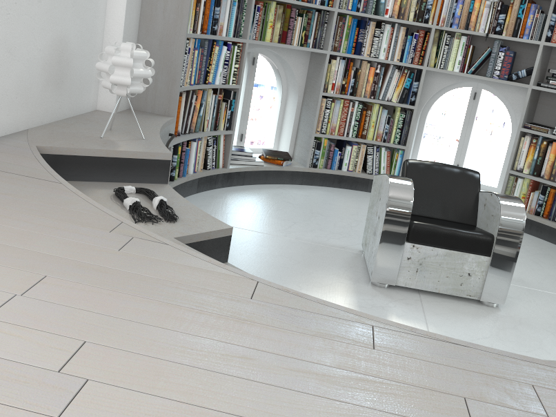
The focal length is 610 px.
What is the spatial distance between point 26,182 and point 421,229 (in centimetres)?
228

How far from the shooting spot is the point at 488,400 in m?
1.45

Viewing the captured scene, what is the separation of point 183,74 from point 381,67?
86.8 inches

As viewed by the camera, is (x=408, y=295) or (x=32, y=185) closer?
(x=32, y=185)

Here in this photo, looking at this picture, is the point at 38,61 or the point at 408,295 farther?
the point at 408,295

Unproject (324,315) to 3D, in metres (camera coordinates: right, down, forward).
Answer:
(0.13, 0.30, 1.72)

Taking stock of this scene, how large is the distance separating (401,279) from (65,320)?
2633mm

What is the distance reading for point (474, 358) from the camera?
1636 millimetres

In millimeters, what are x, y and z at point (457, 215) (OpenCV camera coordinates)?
(1175, 45, 4068)

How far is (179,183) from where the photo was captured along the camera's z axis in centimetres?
469

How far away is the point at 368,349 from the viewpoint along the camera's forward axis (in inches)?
62.2

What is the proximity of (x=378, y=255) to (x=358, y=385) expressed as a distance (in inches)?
92.3

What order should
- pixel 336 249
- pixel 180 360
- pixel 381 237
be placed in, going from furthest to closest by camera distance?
pixel 336 249 > pixel 381 237 > pixel 180 360

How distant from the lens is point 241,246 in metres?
4.05

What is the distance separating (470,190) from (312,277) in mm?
1247

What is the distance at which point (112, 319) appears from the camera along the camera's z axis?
1.50 metres

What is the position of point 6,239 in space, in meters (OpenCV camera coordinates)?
(-0.82, 0.09, 1.83)

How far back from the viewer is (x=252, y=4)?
487cm

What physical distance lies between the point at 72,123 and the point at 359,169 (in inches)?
125

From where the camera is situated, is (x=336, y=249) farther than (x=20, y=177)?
Yes

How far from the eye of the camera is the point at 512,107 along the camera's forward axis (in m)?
5.82

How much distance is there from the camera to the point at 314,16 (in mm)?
5436

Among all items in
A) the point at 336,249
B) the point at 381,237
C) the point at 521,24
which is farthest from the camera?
the point at 521,24
